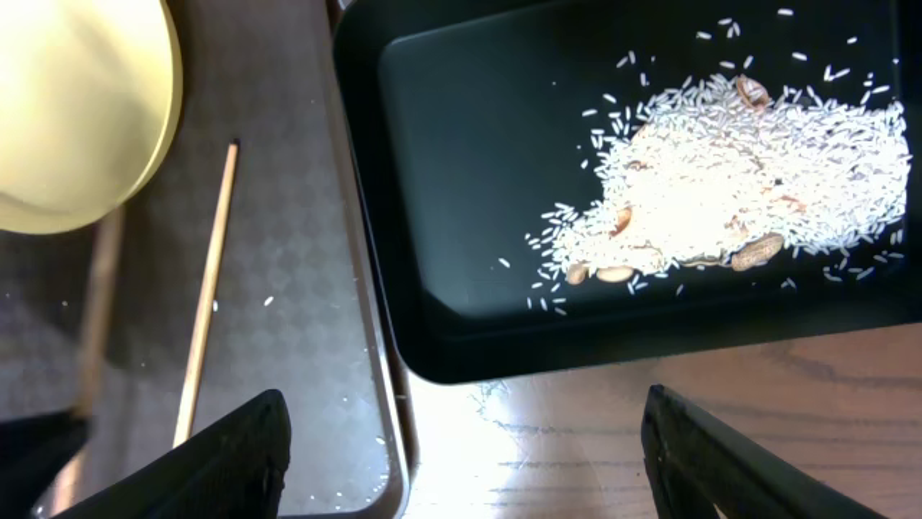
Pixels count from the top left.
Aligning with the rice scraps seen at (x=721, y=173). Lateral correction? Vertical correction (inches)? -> It needs 5.2 in right and 0.5 in up.
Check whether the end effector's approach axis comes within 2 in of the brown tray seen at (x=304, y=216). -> no
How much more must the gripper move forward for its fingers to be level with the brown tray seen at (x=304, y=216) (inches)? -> About 7.0 in, forward only.
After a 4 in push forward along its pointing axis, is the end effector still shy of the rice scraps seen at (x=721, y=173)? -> yes
